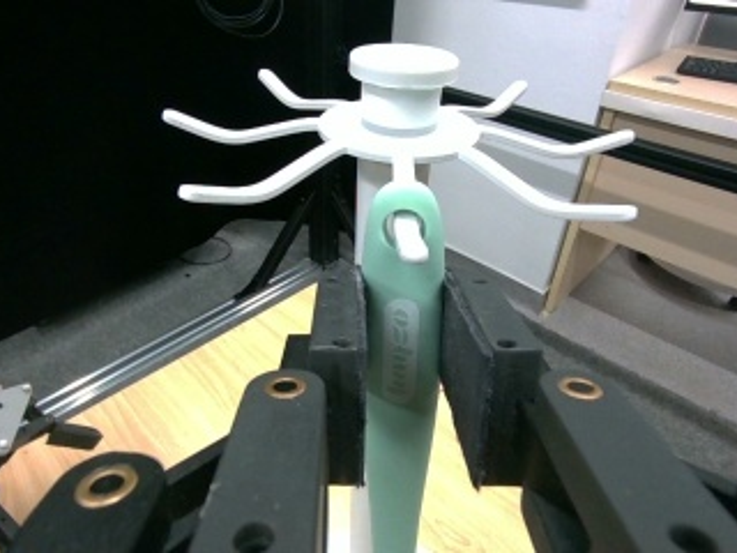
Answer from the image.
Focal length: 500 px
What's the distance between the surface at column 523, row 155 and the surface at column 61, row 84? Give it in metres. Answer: Approximately 1.237 metres.
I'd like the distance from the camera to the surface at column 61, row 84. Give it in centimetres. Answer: Approximately 118.8 centimetres.
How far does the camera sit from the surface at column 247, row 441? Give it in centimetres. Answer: Approximately 5.9 centimetres.
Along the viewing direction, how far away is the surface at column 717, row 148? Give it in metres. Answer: Approximately 1.148 metres.
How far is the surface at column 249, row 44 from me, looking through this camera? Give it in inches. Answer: Approximately 60.0 inches.
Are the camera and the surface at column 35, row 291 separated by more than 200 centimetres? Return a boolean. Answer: False
